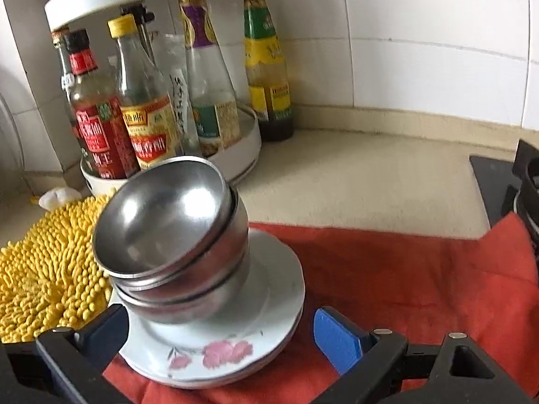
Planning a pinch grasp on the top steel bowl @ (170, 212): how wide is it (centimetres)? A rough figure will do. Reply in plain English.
It measures about 11 cm.

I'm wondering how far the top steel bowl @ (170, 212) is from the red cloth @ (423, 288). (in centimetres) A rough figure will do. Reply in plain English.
Looks like 24 cm.

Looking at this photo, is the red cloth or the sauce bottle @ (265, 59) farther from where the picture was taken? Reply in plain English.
The sauce bottle is farther.

